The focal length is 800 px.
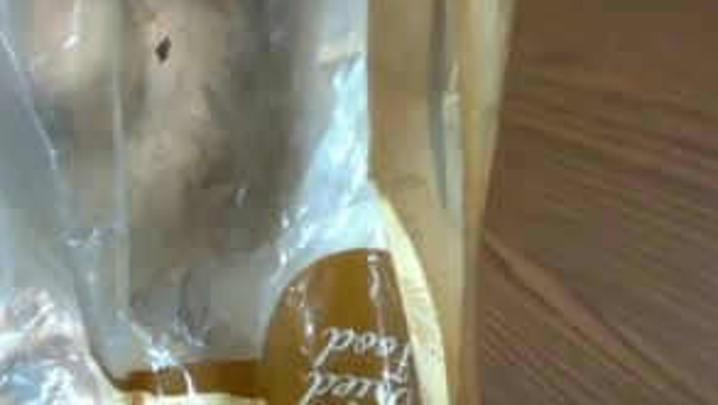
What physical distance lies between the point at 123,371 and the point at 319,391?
3.9 cm

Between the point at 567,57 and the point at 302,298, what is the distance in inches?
17.10

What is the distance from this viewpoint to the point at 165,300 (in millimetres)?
103

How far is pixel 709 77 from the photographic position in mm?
440

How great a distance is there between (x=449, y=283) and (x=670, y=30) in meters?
0.428

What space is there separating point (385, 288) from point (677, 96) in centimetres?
40.6

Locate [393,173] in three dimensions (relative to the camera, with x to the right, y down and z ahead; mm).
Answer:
(4, -3, 85)

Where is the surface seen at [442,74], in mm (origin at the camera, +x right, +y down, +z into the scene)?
(9, -13, 85)

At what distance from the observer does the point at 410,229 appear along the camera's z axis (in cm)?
8.4

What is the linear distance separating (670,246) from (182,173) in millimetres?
356

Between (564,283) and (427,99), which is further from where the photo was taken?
(564,283)

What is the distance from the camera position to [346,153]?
0.086m

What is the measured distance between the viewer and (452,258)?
8.4 centimetres

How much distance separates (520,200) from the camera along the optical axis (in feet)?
1.500

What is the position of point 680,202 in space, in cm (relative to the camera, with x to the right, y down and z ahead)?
(16.7, 0.1, 41.6)

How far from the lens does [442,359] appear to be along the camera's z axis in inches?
3.23

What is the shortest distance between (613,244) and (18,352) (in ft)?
1.154

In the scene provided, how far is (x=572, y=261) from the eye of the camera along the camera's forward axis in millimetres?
427

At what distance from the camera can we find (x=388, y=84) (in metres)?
0.084
